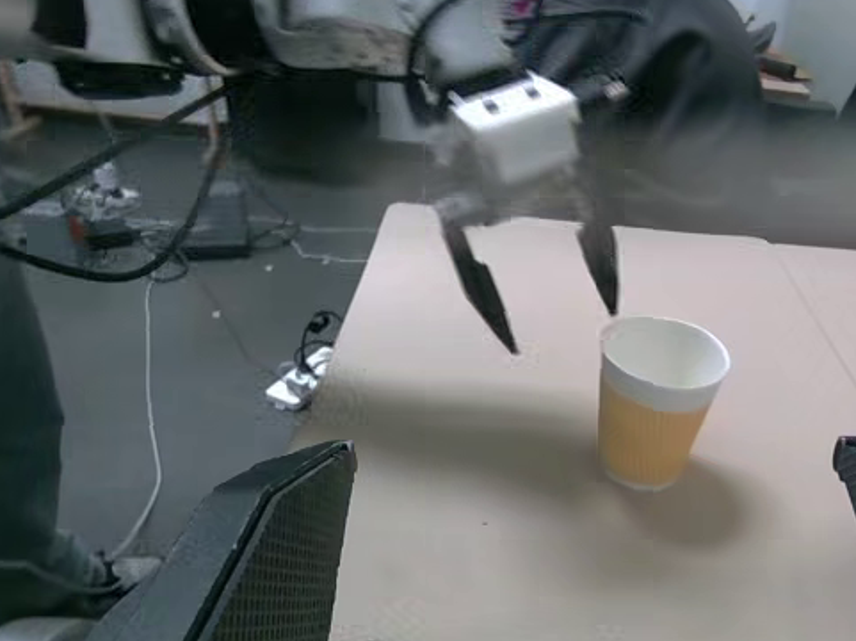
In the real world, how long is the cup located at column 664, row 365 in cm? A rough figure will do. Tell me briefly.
10 cm end to end.
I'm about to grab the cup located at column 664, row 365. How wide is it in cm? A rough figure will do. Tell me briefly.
6 cm wide.
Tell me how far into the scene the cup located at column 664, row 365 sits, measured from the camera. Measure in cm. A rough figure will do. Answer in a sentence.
The camera is 42 cm from the cup located at column 664, row 365.
